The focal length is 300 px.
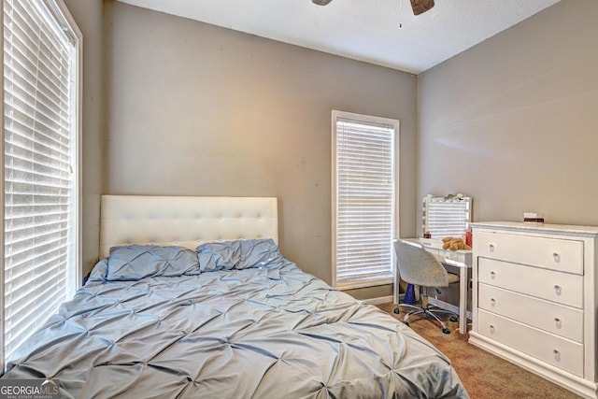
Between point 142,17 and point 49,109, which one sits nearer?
point 49,109

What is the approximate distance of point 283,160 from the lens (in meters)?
3.19

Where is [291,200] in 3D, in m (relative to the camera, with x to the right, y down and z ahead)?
(-0.08, 0.01, 3.23)

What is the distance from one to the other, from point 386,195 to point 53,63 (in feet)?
10.7

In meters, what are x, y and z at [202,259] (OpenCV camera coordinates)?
(-0.79, 0.49, 2.47)

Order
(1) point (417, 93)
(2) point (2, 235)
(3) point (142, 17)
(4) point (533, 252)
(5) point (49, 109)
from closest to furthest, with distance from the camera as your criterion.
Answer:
1. (2) point (2, 235)
2. (5) point (49, 109)
3. (4) point (533, 252)
4. (3) point (142, 17)
5. (1) point (417, 93)

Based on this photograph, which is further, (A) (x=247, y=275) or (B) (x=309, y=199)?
(B) (x=309, y=199)

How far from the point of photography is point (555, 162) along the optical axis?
248 centimetres

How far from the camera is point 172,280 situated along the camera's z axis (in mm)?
2137

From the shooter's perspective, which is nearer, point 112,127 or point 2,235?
point 2,235

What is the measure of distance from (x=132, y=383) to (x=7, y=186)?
0.96 metres

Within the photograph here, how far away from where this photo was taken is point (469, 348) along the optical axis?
256cm

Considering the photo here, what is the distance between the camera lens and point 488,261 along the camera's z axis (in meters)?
2.56

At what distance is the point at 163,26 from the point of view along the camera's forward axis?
2.71 m

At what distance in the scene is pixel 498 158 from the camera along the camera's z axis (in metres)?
2.91

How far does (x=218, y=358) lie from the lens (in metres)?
1.10

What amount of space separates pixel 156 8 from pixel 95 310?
253 centimetres

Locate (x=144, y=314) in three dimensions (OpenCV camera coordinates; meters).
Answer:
(-0.77, 0.58, 1.51)

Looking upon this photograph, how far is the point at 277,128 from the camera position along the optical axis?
315 cm

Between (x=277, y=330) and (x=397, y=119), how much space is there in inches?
125

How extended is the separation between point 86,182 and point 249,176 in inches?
53.6

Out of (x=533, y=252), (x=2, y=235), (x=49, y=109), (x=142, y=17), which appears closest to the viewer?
(x=2, y=235)

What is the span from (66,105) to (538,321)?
3516mm
